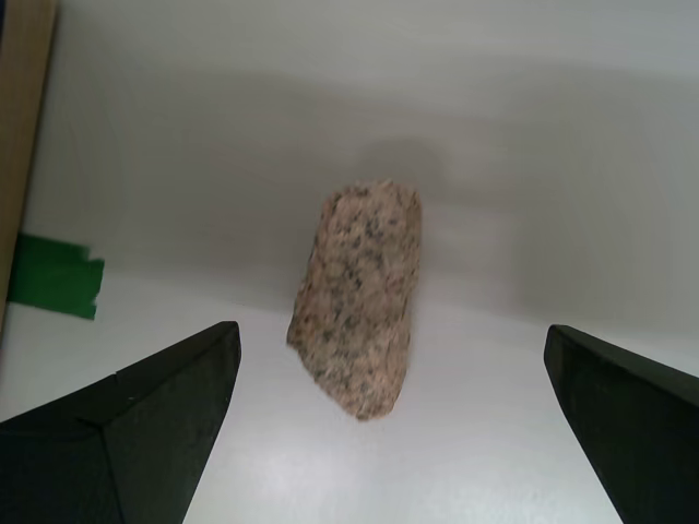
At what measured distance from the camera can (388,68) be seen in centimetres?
13.5

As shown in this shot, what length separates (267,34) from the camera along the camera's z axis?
0.14 meters

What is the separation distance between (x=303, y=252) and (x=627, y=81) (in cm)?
11.3

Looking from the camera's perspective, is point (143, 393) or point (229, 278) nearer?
point (143, 393)

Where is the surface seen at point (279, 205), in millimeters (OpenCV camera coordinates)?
(-27, -20, 142)

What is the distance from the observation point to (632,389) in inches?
3.00

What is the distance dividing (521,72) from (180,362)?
0.13m

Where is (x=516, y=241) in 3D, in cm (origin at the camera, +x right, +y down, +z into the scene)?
(5.0, -0.7, 13.3)

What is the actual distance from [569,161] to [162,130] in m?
0.14

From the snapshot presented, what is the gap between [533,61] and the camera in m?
0.13

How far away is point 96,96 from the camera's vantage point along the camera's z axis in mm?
148

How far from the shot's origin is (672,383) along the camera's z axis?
2.83 inches

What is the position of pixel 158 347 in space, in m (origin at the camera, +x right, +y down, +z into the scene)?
(-0.071, 0.030, 0.149)

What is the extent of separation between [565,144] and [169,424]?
0.13 meters

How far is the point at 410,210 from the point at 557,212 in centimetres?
5.3

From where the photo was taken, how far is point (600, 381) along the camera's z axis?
0.09 metres

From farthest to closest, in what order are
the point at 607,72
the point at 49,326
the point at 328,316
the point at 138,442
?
1. the point at 49,326
2. the point at 607,72
3. the point at 328,316
4. the point at 138,442

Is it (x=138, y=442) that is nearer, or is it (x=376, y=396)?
(x=138, y=442)

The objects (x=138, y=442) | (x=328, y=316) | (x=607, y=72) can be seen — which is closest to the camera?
(x=138, y=442)

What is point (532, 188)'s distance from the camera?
131 millimetres

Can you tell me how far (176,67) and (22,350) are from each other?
4.67 inches

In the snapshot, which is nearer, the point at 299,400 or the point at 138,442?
the point at 138,442

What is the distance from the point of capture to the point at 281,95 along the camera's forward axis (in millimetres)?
140
